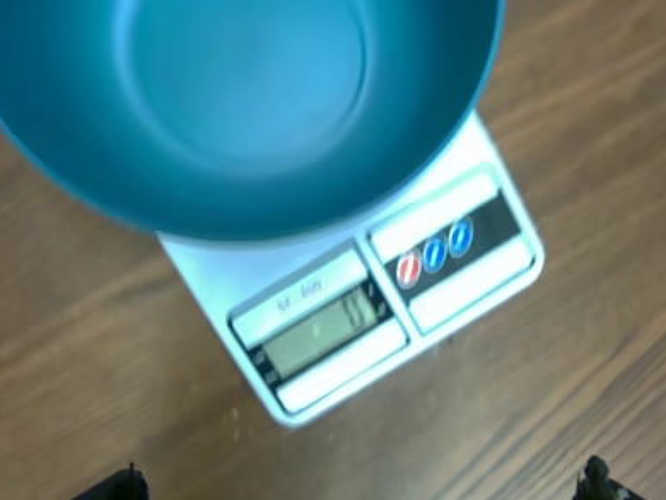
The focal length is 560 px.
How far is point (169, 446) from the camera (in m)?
0.267
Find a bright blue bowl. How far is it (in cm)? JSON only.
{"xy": [231, 116], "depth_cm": 23.3}
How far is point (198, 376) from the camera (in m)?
0.268
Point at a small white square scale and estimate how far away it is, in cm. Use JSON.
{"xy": [330, 302], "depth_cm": 25.5}
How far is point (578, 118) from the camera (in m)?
0.287
